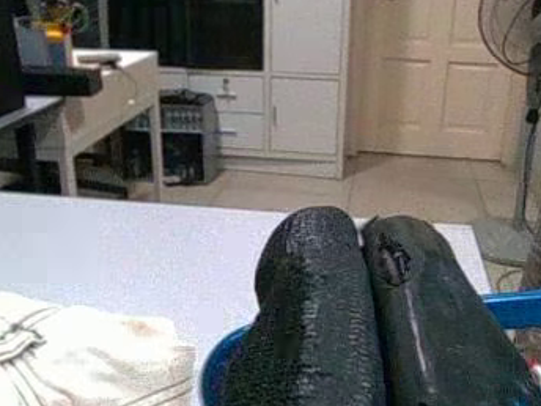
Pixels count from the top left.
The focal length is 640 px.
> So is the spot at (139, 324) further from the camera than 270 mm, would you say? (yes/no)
yes
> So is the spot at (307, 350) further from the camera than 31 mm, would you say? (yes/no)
yes
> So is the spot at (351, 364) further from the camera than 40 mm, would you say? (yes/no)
yes
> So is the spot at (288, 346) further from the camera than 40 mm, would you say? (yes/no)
yes
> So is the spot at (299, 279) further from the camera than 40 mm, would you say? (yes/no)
yes
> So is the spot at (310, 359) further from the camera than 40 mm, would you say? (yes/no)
yes
